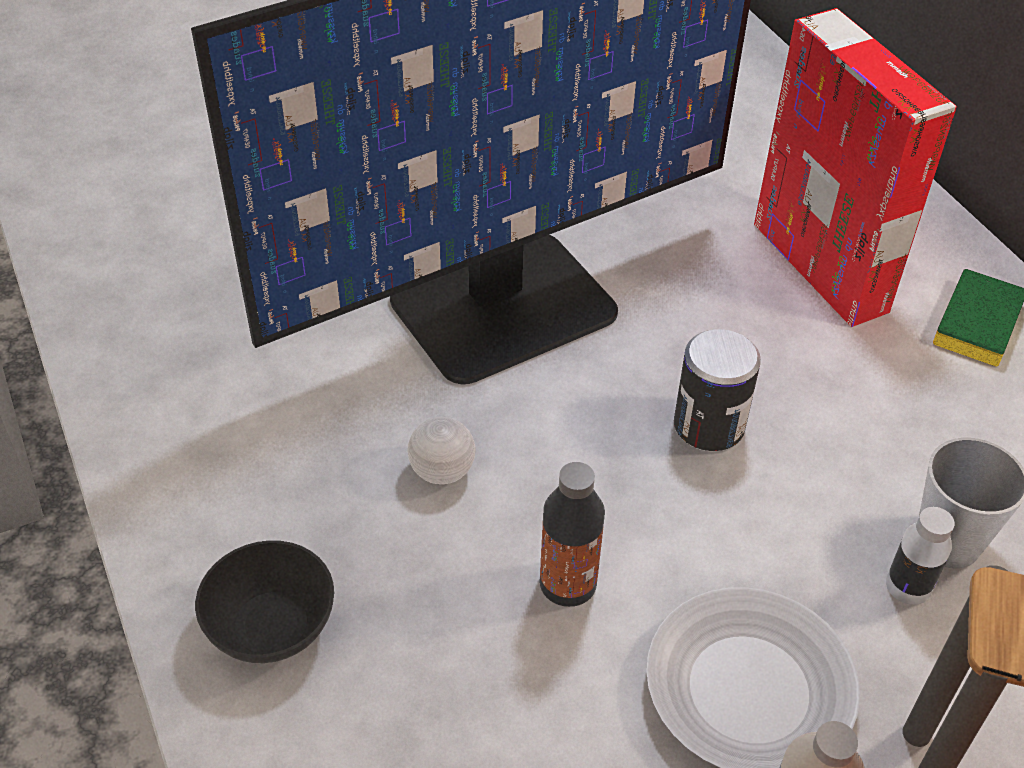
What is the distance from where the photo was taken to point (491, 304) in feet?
4.703

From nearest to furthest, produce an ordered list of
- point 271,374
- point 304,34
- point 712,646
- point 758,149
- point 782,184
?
point 304,34 < point 712,646 < point 271,374 < point 782,184 < point 758,149

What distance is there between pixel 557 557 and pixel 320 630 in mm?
216

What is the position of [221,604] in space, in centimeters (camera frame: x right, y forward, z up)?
(-26.2, 115.5, -19.9)

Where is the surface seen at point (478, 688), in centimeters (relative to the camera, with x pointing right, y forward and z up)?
(-2.9, 112.1, -26.7)

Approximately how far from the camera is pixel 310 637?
1100 millimetres

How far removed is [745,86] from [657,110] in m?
0.436

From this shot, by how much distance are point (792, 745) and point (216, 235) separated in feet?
2.982

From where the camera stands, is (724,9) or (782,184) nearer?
(724,9)

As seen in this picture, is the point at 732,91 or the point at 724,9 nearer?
the point at 724,9

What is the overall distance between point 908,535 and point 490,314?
1.693 ft

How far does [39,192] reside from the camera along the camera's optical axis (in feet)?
5.151

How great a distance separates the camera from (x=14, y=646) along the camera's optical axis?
1.922 meters

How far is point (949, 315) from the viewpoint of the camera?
1.409 metres

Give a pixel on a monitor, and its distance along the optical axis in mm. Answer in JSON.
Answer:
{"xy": [454, 155], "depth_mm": 1244}

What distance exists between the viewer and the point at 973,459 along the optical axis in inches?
47.23

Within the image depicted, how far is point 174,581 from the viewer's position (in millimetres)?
1192

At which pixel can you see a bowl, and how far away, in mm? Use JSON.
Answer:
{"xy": [265, 601], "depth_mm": 1174}

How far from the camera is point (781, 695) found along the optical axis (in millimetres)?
1116
